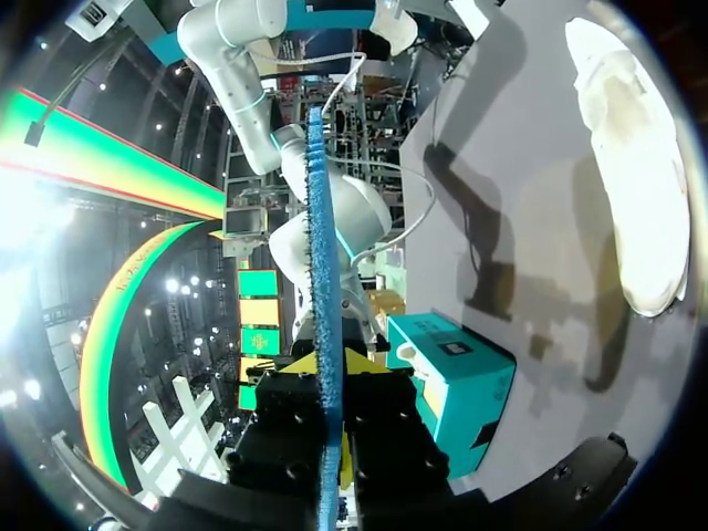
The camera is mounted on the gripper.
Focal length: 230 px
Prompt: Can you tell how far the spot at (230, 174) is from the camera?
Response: The estimated depth of the spot at (230, 174) from the camera is 209.7 centimeters.

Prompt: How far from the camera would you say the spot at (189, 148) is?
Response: Along the camera's viewing axis, the spot at (189, 148) is 467.2 centimeters out.

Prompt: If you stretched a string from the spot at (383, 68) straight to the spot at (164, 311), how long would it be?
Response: In the real scene, the spot at (383, 68) and the spot at (164, 311) are separated by 695.9 centimeters, point to point.

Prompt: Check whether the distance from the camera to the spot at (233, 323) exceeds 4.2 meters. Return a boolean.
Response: True

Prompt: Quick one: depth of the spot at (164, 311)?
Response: In camera coordinates, the spot at (164, 311) has a depth of 434.8 centimeters.

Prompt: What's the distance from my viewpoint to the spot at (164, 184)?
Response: The spot at (164, 184) appears at a camera distance of 362.9 centimeters.

